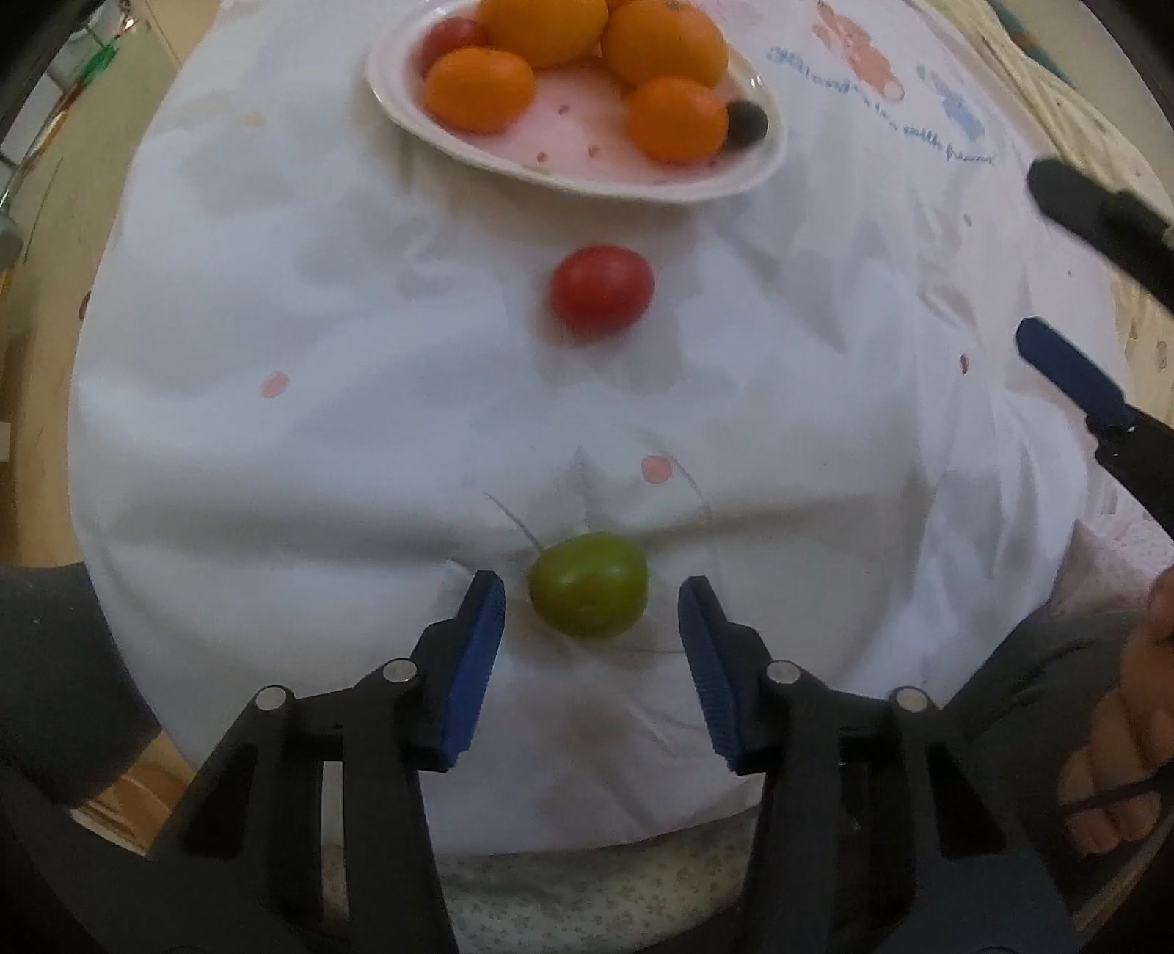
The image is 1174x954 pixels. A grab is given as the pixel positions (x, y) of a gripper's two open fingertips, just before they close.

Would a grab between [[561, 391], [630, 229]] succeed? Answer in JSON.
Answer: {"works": false, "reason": "blocked"}

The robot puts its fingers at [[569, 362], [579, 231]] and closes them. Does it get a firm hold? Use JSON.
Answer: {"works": false, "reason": "blocked"}

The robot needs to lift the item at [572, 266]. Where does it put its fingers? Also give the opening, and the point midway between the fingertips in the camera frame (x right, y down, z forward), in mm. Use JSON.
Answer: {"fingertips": [[530, 255], [666, 338]], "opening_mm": 55, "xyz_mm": [3, -60, 147]}

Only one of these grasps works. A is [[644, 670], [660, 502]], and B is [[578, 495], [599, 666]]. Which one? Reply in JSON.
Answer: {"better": "B", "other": "slips"}

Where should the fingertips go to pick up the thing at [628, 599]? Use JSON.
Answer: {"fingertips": [[530, 655], [644, 506]]}

